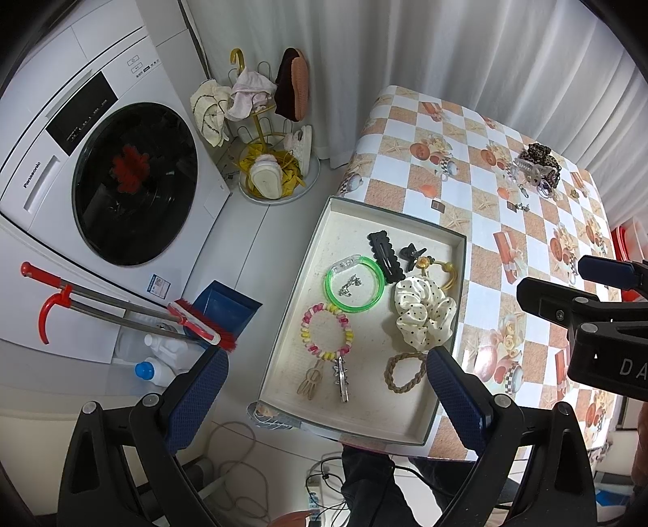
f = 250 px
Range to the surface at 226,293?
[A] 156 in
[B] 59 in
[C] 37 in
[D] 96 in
[C] 37 in
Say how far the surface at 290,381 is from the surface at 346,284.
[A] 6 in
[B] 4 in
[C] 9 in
[A] 6 in
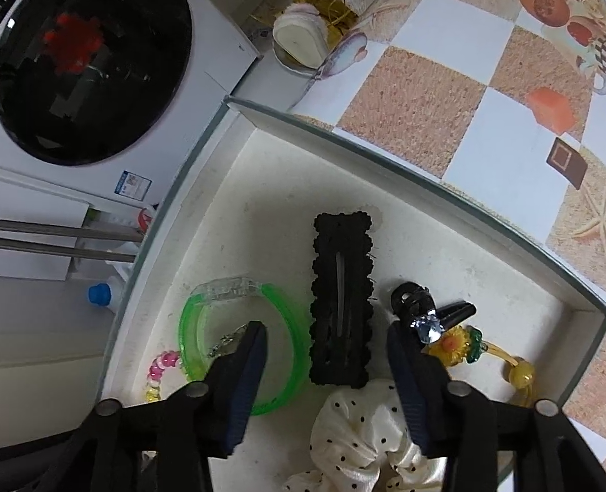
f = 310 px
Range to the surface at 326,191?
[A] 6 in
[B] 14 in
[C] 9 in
[A] 6 in
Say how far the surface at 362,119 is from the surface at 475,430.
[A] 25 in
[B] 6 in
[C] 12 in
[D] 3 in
[B] 6 in
